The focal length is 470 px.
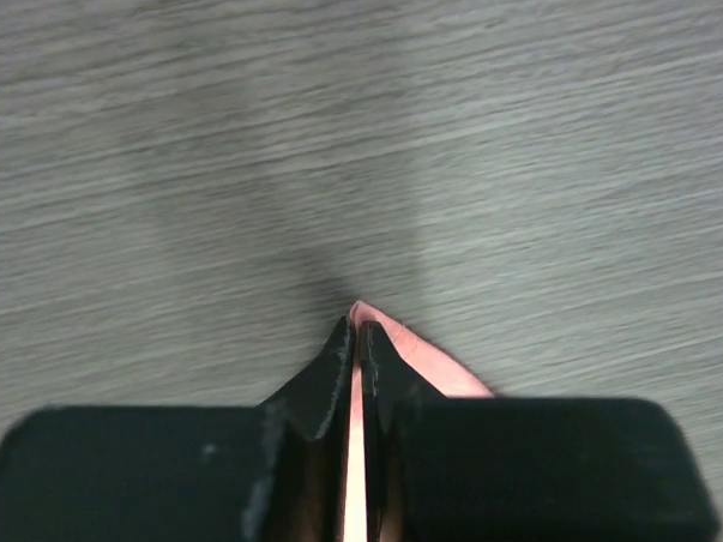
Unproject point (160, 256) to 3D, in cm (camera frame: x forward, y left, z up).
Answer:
(13.9, 5.9, 0.4)

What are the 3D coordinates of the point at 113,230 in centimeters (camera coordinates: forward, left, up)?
(13.5, 7.1, 1.1)

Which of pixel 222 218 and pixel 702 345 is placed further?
pixel 702 345

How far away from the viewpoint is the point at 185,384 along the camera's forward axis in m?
0.154

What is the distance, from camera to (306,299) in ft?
0.484

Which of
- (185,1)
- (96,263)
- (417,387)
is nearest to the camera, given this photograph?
(417,387)

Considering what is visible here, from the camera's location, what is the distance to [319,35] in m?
0.122

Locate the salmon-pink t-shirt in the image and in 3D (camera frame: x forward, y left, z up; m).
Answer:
(423, 356), at (0.156, -0.021, -0.028)

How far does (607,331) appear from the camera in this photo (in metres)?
0.163

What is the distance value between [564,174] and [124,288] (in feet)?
0.449

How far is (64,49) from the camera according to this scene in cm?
11.8

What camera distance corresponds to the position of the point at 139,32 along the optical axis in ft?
0.388

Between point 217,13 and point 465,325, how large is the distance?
0.380ft

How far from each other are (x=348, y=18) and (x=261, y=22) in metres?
0.022

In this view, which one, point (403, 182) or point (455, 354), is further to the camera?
point (455, 354)

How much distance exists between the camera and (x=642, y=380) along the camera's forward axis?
17.2 cm

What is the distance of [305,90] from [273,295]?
61mm

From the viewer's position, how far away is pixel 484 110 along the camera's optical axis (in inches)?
5.21
